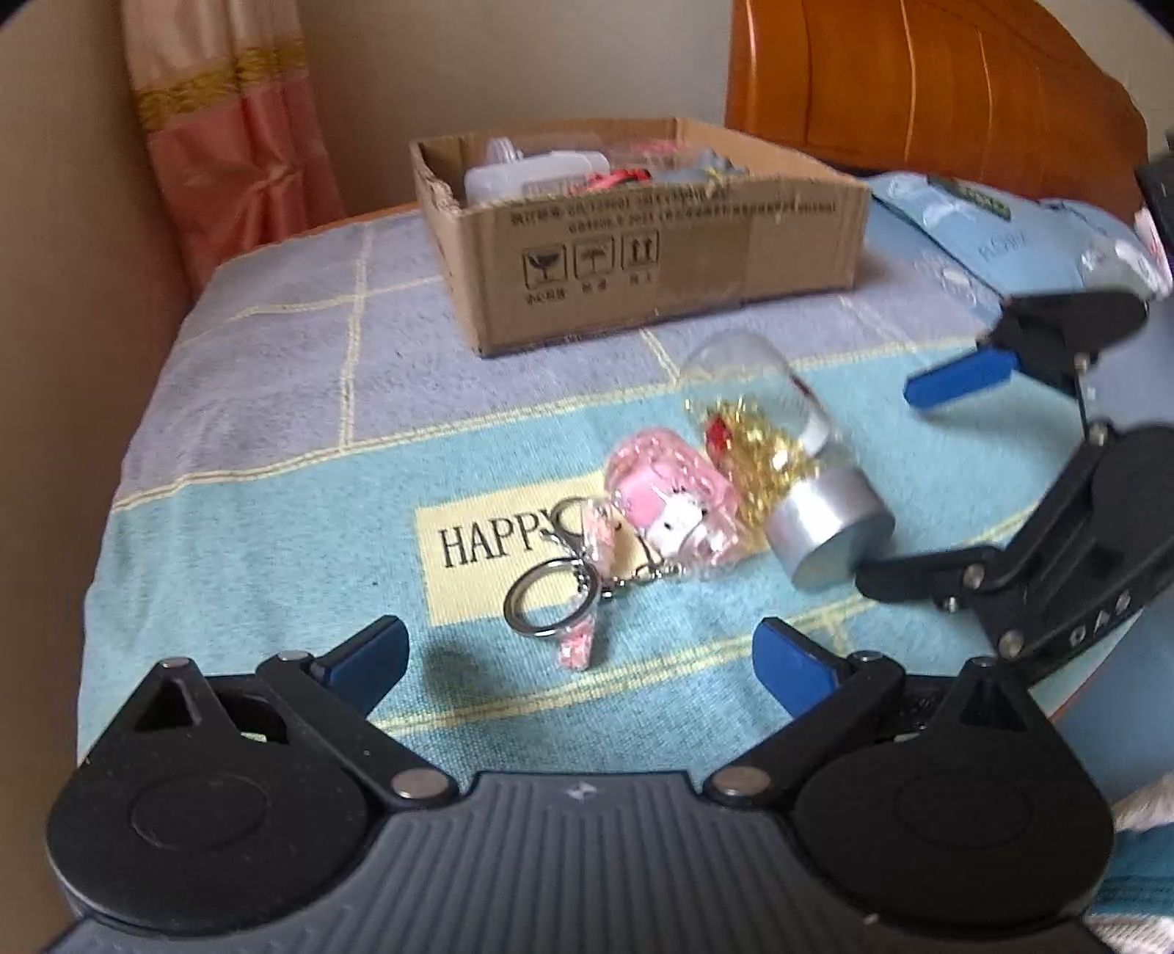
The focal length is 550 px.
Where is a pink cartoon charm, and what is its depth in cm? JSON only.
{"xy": [662, 485], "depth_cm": 17.1}
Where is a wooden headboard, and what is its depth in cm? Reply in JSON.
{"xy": [837, 71], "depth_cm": 65.7}
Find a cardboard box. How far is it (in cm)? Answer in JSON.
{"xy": [536, 269], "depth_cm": 23.3}
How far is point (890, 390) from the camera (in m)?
0.249
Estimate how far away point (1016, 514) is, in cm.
19.1
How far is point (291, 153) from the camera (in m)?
0.543
